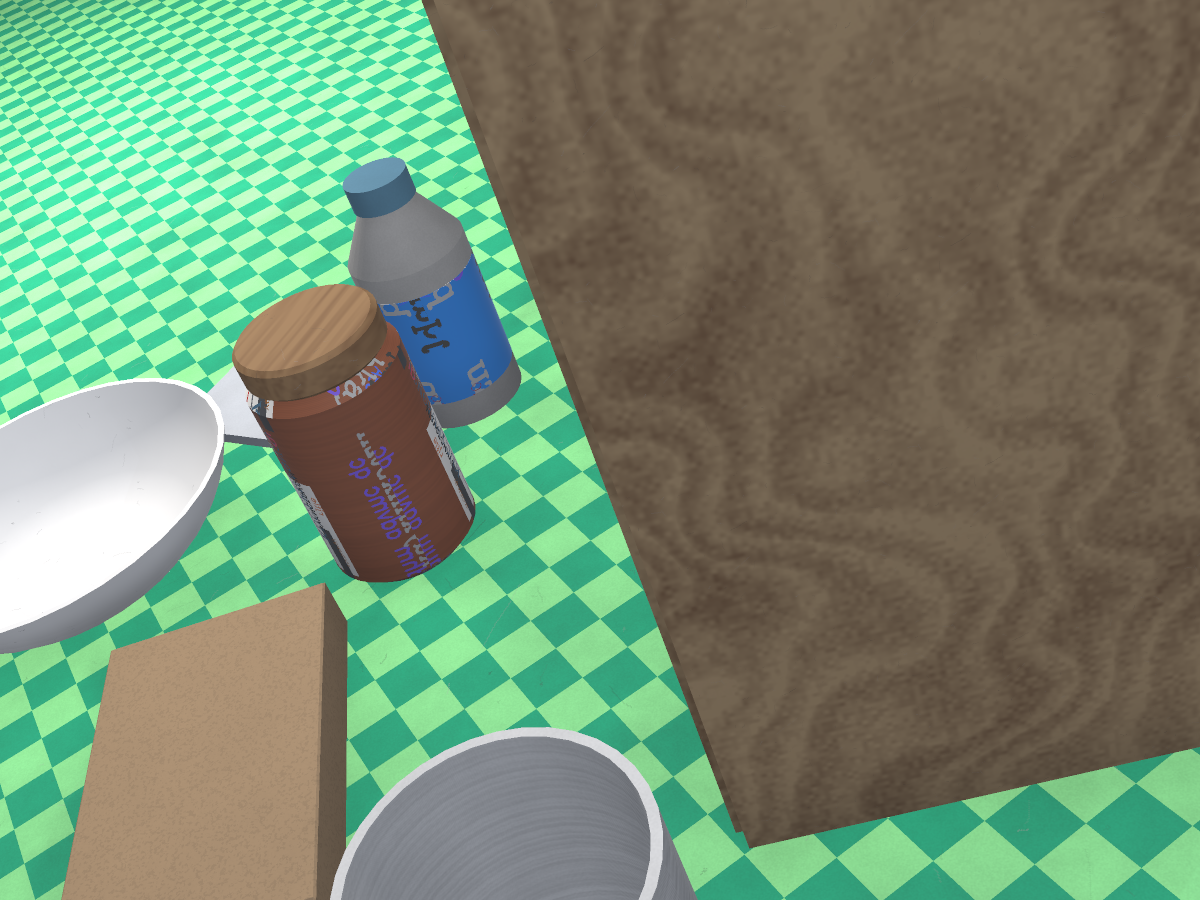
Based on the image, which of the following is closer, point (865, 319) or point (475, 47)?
point (475, 47)

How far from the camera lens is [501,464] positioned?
64.6cm

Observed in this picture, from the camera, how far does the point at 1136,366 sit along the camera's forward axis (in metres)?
0.34

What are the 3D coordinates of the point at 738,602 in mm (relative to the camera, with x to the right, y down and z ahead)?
(38, 42, 383)

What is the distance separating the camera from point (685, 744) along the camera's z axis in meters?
0.49

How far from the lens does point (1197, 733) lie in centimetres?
42.8

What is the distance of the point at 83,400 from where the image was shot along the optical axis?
71.8 centimetres

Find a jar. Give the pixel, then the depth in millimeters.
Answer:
[355,432], 548 millimeters

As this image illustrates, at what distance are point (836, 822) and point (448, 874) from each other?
0.13m

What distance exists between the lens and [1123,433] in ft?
1.16

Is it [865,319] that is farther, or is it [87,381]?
[87,381]

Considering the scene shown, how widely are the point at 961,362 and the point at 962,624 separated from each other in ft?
0.30

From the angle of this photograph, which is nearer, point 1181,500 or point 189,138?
point 1181,500

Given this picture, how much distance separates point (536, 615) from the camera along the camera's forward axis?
0.56 m

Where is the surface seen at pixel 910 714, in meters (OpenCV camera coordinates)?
(0.092, 0.078, 0.415)

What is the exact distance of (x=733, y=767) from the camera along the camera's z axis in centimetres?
42.6

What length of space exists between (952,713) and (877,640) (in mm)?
42

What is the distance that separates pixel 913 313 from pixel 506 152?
0.10m
